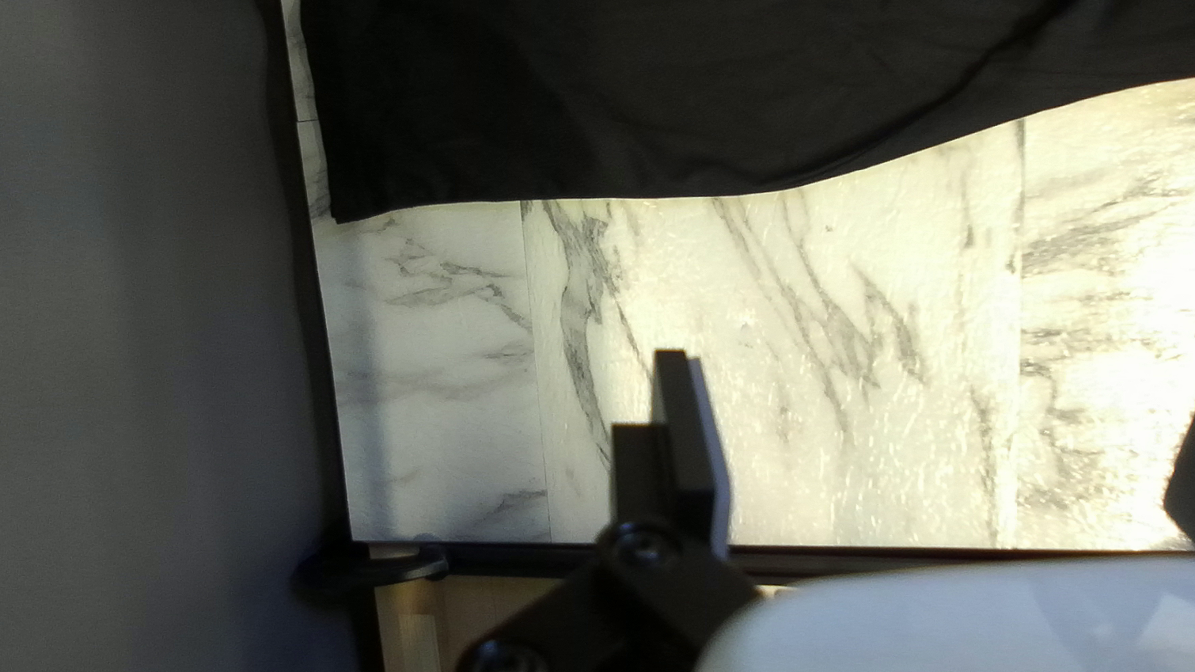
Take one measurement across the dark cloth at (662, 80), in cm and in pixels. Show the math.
True span ≈ 51.2 cm
Edge pixels: (316, 80), (1159, 80)
Apparent span = 1159 − 316 = 843 px
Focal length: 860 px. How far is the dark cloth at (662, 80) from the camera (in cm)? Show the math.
Depth = focal length × true span / apparent span = 860 × 51.2 / 843 = 52.2 cm
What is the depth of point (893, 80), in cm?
50.2
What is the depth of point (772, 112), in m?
0.522
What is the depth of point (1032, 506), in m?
0.536
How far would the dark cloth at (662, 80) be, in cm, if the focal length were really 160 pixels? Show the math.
Depth = focal length × true span / apparent span = 160 × 51.2 / 843 = 9.7 cm
